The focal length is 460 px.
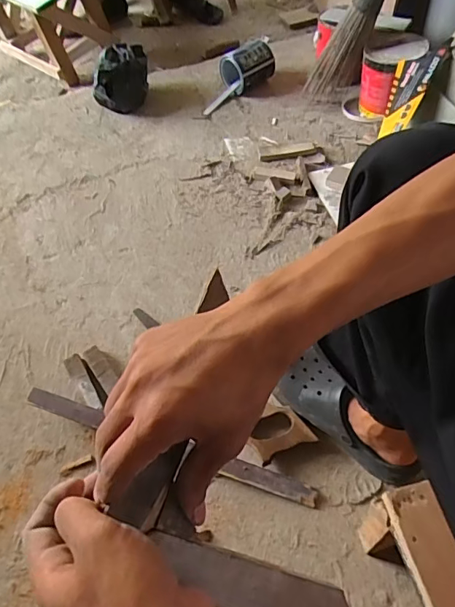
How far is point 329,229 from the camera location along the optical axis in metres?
1.005

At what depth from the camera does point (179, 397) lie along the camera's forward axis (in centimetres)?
24.2

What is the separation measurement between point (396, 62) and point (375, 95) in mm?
84

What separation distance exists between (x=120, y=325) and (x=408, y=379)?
1.991 feet

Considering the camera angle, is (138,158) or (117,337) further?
(138,158)

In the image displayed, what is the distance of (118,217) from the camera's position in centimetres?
108.0

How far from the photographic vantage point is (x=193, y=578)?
27.6 centimetres

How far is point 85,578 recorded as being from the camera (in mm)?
234

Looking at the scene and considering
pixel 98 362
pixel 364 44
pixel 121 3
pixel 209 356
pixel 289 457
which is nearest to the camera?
pixel 209 356

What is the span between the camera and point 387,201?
0.293 metres

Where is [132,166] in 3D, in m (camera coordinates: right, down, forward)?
(-0.247, -0.355, 1.185)

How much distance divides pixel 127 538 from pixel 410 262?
0.749ft

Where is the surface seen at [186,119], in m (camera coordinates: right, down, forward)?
(-0.116, -0.520, 1.290)

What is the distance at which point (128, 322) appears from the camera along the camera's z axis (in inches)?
35.80

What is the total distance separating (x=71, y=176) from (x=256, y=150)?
481 mm

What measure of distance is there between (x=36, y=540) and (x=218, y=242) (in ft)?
2.581

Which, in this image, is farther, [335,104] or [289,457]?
[335,104]

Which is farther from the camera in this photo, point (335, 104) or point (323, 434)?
point (335, 104)

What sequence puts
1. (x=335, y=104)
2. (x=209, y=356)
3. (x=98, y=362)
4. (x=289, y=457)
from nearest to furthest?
(x=209, y=356) → (x=289, y=457) → (x=98, y=362) → (x=335, y=104)

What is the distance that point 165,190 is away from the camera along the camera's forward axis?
3.671 ft

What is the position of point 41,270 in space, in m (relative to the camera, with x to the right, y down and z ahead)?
(-0.412, -0.074, 1.012)

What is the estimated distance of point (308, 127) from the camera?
122.3cm

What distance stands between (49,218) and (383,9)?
99.1 cm
